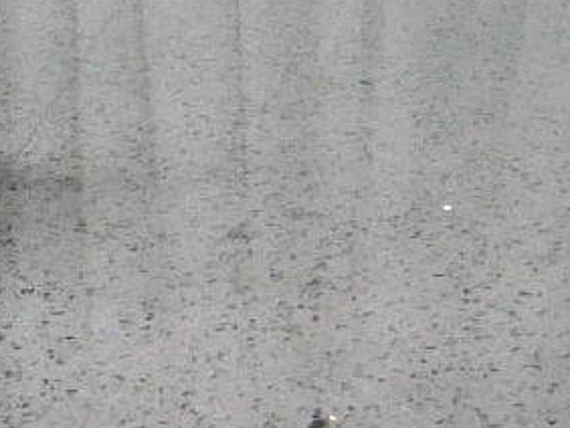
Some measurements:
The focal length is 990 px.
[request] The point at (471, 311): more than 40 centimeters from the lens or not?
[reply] no
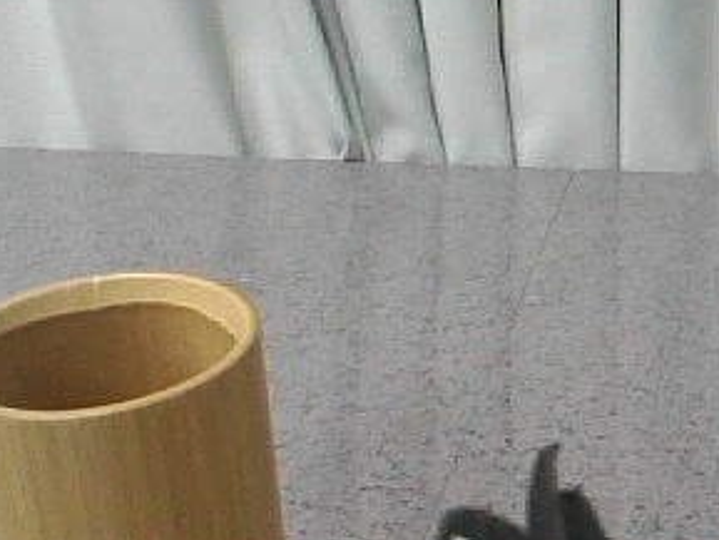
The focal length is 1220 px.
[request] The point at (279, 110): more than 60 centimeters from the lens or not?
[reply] yes
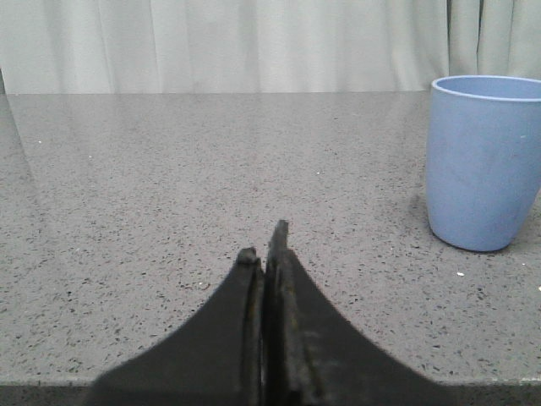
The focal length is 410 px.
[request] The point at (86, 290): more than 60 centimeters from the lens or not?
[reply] no
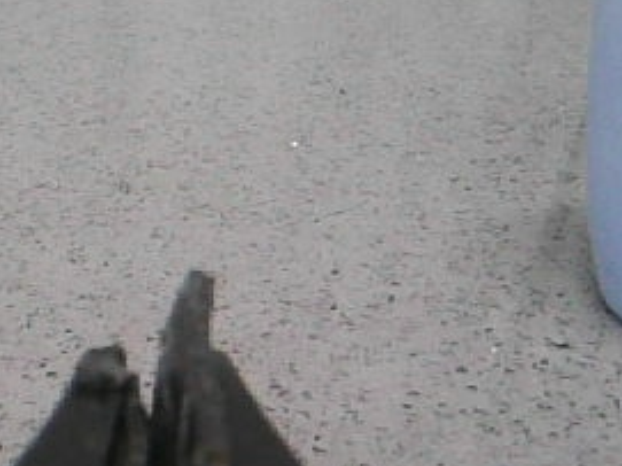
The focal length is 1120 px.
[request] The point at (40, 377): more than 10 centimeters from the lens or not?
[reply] yes
